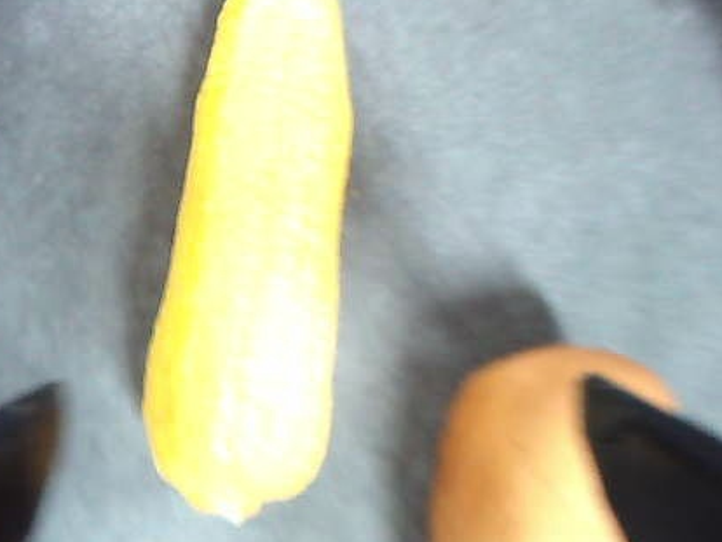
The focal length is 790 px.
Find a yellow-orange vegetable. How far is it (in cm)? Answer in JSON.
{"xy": [253, 244], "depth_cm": 17.7}
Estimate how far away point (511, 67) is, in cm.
23.4
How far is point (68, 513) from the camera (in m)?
0.201
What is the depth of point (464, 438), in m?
0.190
